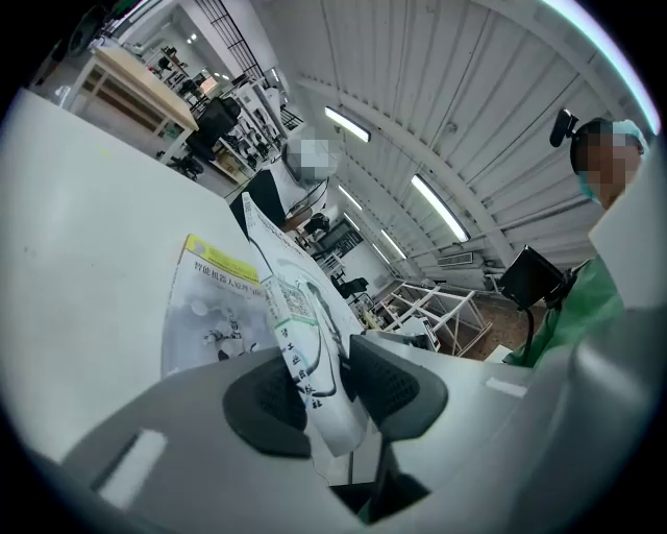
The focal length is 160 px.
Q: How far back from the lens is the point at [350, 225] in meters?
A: Around 4.58 m.
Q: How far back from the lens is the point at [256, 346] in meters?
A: Around 0.17 m.
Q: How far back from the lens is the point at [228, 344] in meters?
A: Around 0.14 m.
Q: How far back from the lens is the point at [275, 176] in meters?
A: Around 0.96 m.
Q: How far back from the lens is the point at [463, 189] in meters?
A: Around 1.61 m.
